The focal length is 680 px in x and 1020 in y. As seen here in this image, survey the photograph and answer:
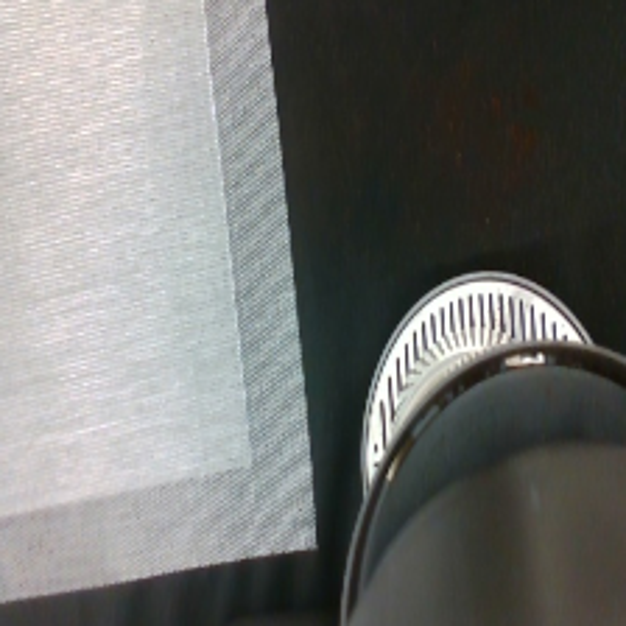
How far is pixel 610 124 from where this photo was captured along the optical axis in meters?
0.415

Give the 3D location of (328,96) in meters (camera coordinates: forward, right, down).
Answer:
(0.445, 0.003, -0.094)

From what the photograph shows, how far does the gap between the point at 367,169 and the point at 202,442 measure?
6.52 inches

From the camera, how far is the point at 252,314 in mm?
458

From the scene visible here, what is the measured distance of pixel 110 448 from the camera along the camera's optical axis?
1.570ft

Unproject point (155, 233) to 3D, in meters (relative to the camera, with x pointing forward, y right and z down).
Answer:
(0.469, -0.114, -0.037)

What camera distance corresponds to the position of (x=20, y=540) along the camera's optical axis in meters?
0.492

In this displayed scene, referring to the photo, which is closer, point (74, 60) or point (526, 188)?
point (526, 188)

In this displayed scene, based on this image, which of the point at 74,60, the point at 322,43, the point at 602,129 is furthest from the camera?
the point at 74,60

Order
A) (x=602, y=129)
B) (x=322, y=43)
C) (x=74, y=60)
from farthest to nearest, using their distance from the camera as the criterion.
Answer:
1. (x=74, y=60)
2. (x=322, y=43)
3. (x=602, y=129)

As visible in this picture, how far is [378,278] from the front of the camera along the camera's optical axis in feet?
1.447

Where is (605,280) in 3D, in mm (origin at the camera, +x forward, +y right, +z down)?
(417, 170, -13)

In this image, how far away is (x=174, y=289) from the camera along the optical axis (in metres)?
0.467

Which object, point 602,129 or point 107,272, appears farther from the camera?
point 107,272

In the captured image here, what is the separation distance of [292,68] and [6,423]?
10.29 inches

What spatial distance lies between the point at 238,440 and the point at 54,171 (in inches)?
7.05

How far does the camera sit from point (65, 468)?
1.589 feet

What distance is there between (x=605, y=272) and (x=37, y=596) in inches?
16.02

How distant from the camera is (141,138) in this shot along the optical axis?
18.44 inches

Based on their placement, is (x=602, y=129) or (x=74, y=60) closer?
(x=602, y=129)

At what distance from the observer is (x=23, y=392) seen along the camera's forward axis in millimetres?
488

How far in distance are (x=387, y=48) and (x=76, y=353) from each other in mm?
253

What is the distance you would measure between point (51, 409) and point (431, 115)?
293mm
